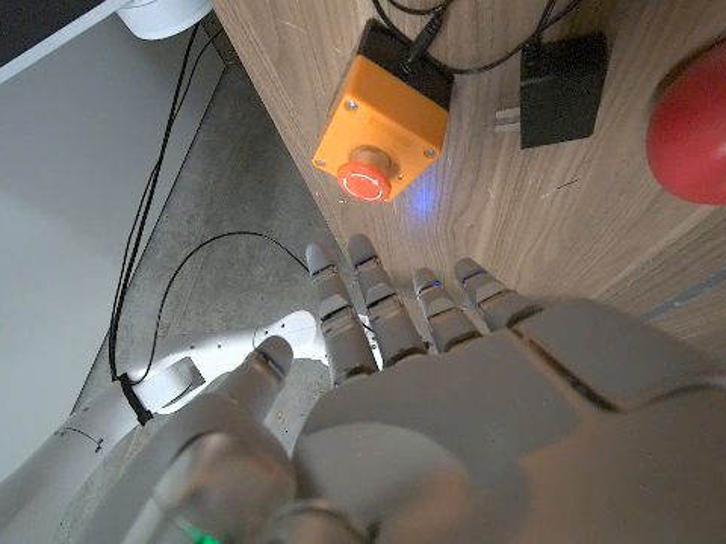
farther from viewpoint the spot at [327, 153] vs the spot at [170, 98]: spot at [170, 98]
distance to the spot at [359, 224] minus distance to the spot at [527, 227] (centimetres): 8.8
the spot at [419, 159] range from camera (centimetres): 23.1
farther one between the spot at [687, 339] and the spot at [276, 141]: spot at [276, 141]
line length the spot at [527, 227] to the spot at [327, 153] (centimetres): 25.3
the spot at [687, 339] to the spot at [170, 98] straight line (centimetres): 147.9
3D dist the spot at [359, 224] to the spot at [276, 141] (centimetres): 87.2
